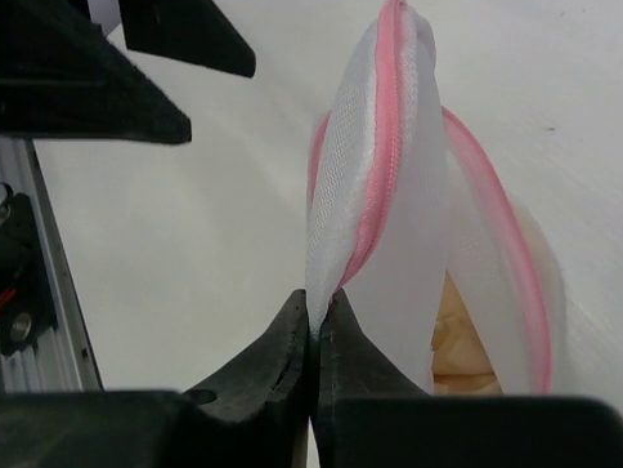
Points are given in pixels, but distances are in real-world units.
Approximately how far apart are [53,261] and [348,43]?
377 millimetres

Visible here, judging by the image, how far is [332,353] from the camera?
94 millimetres

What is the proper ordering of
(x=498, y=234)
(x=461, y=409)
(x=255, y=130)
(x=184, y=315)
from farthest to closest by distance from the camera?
(x=255, y=130)
(x=184, y=315)
(x=498, y=234)
(x=461, y=409)

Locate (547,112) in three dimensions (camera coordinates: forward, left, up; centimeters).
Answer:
(34.7, -16.6, 8.5)

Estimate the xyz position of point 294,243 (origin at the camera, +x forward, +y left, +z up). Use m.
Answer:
(0.414, 0.014, -0.007)

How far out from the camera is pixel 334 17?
1.605ft

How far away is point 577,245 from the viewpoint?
30.7 cm

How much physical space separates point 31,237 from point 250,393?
0.58 m

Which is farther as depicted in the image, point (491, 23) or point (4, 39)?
point (491, 23)

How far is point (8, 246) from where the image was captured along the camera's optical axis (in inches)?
21.47

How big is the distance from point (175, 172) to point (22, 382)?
0.825 ft

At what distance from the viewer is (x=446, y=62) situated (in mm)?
404

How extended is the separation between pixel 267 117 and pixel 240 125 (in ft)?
0.10

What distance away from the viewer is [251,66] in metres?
0.27

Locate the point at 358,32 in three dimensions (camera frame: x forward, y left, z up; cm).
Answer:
(46.5, -4.3, 18.5)

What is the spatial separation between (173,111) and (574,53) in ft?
0.97

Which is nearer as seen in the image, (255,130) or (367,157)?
(367,157)

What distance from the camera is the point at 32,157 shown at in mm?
657

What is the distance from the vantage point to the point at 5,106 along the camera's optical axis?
211 millimetres

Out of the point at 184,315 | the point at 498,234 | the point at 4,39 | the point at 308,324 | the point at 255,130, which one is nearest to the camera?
the point at 308,324

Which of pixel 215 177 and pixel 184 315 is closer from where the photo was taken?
pixel 184 315

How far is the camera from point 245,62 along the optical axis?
0.886ft

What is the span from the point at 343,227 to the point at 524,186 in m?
0.26
